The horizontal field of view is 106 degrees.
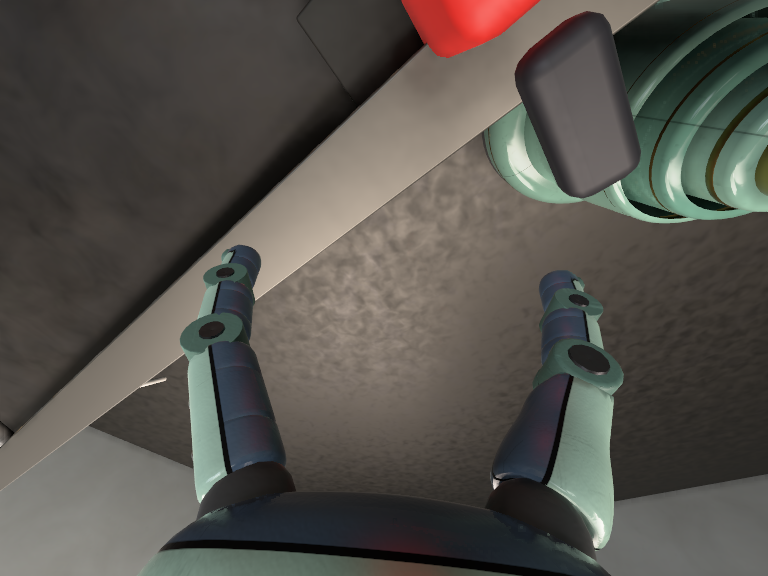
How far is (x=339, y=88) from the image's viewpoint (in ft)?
0.681

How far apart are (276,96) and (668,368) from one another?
204.1 cm

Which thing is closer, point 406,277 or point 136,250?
point 136,250

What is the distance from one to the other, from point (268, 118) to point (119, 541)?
2912mm

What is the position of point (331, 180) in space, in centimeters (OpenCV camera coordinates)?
(-3.8, -7.7, 20.7)

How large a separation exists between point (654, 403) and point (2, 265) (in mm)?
2450

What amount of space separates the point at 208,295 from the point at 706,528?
357.0 cm

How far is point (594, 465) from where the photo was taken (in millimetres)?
41

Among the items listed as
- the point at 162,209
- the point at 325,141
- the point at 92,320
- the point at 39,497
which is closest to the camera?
the point at 325,141

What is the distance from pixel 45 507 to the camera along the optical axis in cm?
170.2

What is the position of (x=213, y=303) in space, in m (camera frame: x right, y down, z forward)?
(-0.039, 0.004, 0.066)

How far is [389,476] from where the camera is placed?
91.54 inches

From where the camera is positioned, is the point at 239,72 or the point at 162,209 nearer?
the point at 239,72

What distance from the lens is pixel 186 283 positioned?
0.872 feet

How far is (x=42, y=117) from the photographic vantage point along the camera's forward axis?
225 mm

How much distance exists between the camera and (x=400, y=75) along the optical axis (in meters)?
0.170

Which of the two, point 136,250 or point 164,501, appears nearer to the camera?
point 136,250

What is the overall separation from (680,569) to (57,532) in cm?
407.2

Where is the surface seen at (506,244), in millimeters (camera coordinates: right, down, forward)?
(462, -164, 1086)

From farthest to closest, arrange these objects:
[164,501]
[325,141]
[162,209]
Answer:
[164,501] > [162,209] > [325,141]

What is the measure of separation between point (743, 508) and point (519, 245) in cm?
284.0

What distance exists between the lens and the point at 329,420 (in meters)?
1.859

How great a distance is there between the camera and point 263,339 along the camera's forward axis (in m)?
1.436
